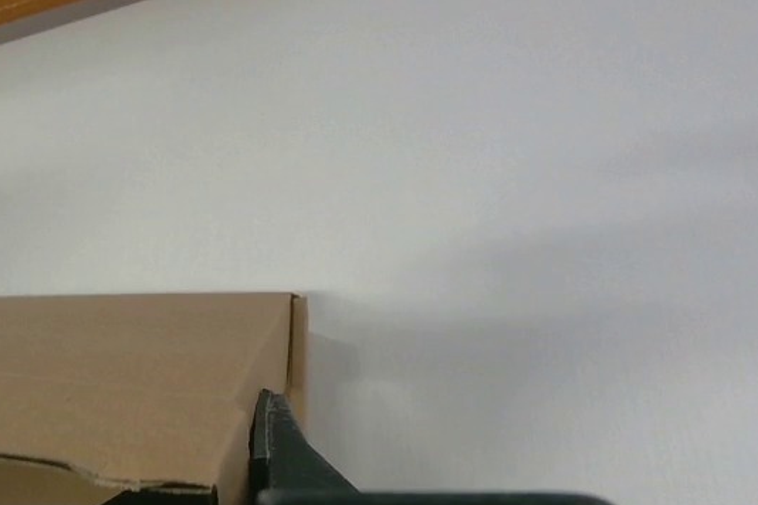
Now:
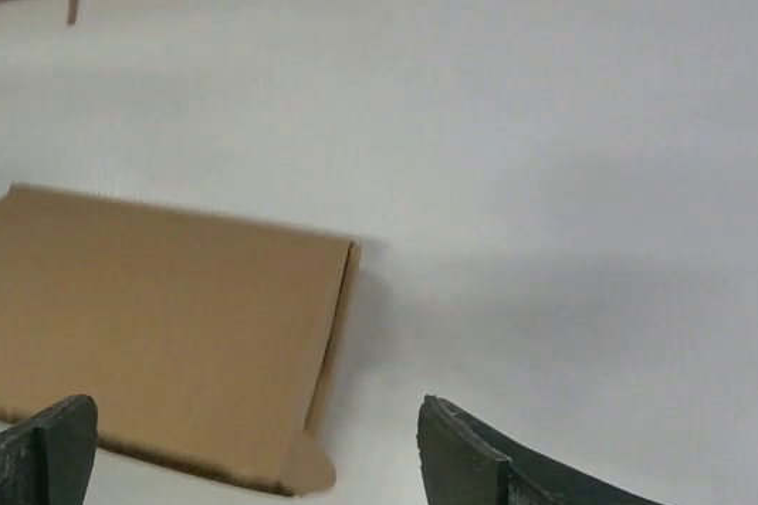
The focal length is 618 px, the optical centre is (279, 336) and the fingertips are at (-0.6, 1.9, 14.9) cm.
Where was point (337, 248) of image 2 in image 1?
[278, 299]
